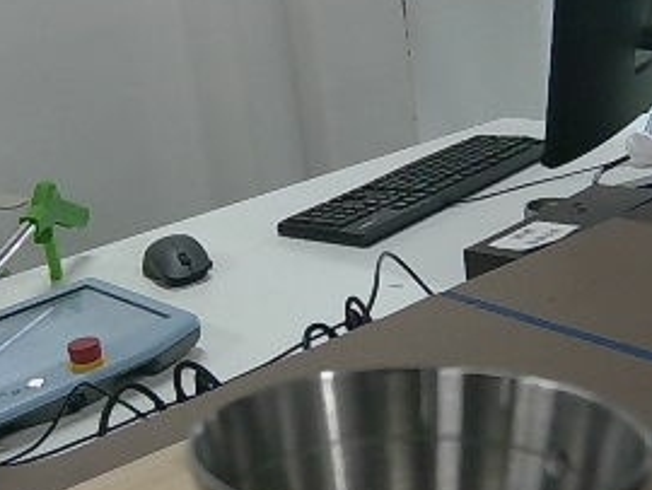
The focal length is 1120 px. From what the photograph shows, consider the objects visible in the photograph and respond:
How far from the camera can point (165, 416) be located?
692mm

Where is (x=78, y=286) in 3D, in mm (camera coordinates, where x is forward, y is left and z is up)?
(1178, 260, -43)

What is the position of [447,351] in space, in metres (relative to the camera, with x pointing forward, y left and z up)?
(0.734, -0.080, -0.069)

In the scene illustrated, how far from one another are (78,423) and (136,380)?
3.20 inches

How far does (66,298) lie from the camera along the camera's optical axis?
1165 millimetres

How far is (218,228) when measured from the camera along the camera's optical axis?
1.443m

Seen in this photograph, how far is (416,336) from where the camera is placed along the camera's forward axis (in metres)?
0.765

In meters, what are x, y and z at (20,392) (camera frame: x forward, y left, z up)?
(0.949, 0.258, -0.124)

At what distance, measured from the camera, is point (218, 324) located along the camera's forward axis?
111.6 centimetres

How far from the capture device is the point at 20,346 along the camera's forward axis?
1048mm

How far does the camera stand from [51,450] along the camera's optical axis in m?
0.892

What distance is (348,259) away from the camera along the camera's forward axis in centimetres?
126.1

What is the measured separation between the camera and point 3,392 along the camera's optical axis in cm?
95.4
